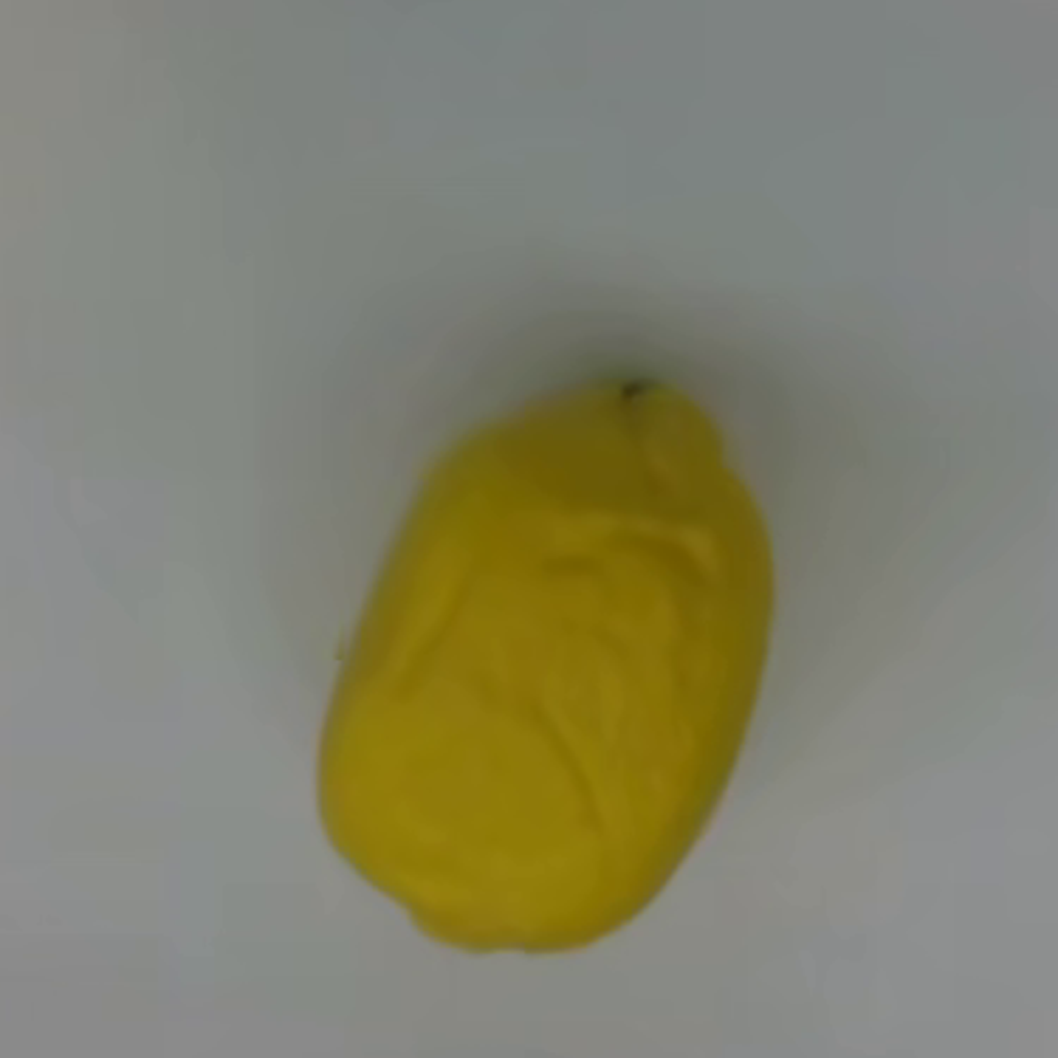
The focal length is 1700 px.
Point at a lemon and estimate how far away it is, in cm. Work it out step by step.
Location: (551, 661)
Opposite edges: (435, 938), (682, 396)
Size in pixels = √((682 − 435)² + (938 − 396)²) = 596 px
Actual size ≈ 8.9 cm
Depth = focal length × actual size ÷ size in pixels = 1700 × 8.9 ÷ 596 = 25.4 cm
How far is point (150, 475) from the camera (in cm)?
28.6
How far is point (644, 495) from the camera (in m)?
0.243
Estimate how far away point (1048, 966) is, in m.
0.298
